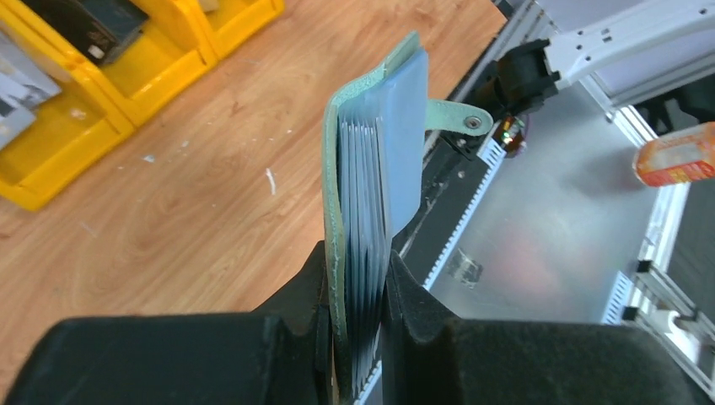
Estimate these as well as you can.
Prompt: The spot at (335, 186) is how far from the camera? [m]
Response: The depth is 0.102 m.

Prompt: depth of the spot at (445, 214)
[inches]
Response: About 21.6 in.

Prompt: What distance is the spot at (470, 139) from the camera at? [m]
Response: About 0.583 m from the camera.

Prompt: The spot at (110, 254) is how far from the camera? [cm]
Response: It's roughly 37.2 cm from the lens.

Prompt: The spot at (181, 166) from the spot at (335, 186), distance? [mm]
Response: ~372 mm

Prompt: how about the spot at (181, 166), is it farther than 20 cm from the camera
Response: yes

